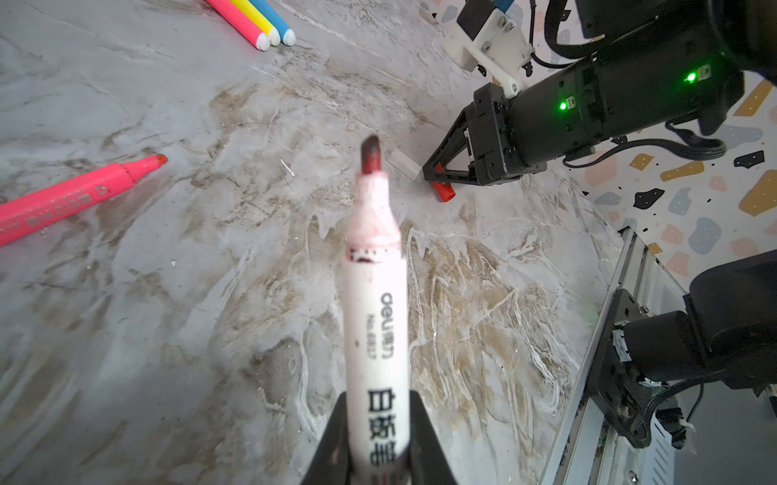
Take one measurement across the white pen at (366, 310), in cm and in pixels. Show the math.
Actual span ≈ 1.5 cm
Edges: (342, 311), (407, 309)
Span in the image = √((407 − 342)² + (311 − 309)²) = 65 px
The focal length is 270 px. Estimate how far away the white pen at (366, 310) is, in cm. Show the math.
Distance = focal length × actual span ÷ span in the image = 270 × 1.5 ÷ 65 = 6.2 cm
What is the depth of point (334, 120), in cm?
28.7
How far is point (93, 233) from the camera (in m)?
0.154
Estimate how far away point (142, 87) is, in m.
0.207
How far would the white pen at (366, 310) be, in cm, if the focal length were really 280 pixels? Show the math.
Distance = focal length × actual span ÷ span in the image = 280 × 1.5 ÷ 65 = 6.5 cm
